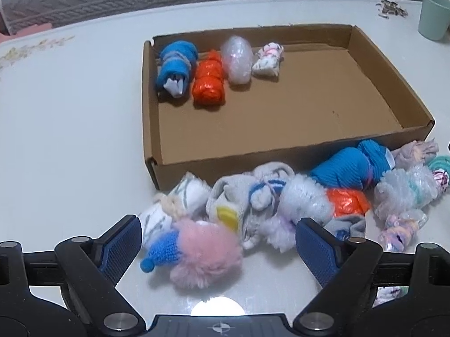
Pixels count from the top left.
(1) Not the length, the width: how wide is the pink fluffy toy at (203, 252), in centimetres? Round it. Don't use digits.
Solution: Six centimetres.
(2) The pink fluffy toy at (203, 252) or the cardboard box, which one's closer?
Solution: The pink fluffy toy.
